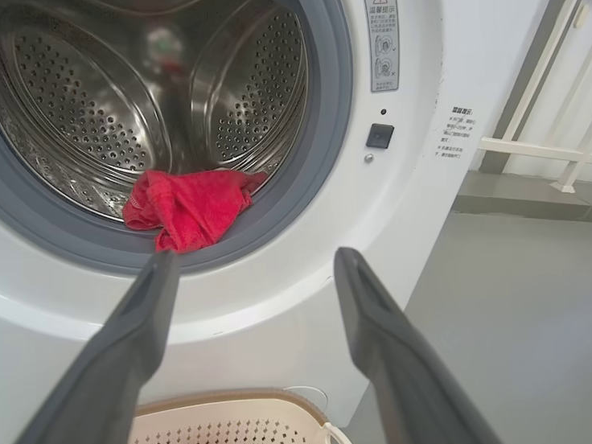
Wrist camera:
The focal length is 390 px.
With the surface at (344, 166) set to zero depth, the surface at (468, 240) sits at 986 millimeters.
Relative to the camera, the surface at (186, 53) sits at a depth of 601 millimeters.
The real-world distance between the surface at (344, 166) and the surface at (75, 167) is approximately 495 millimeters.
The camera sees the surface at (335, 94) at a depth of 335 millimeters.
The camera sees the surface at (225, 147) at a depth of 717 millimeters.
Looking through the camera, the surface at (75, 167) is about 636 millimeters away.
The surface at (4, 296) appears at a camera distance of 356 millimeters.
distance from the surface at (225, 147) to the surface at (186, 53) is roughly 176 millimeters
